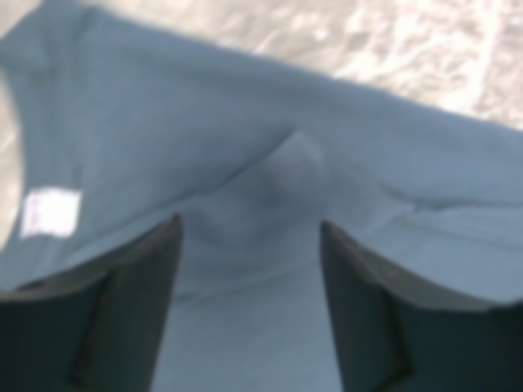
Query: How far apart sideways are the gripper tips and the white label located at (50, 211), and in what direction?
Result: Left: 128 mm.
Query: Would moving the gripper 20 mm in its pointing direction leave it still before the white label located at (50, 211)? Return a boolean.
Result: True
